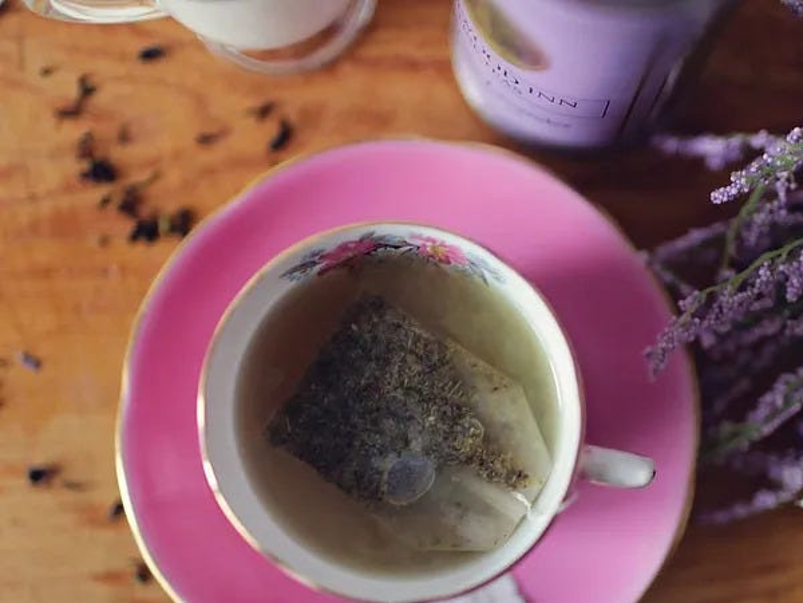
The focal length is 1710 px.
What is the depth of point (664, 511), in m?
0.440
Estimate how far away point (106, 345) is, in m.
0.448
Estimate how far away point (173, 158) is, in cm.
45.5
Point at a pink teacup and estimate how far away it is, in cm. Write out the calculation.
Pixel: (245, 488)
Opposite edges: (201, 375), (651, 472)
Apparent size = sqrt((651 - 201)^2 + (472 - 375)^2) = 460 px
True size: about 11.0 cm
Depth = focal length * true size / apparent size = 1710 * 11.0 / 460 = 40.9 cm
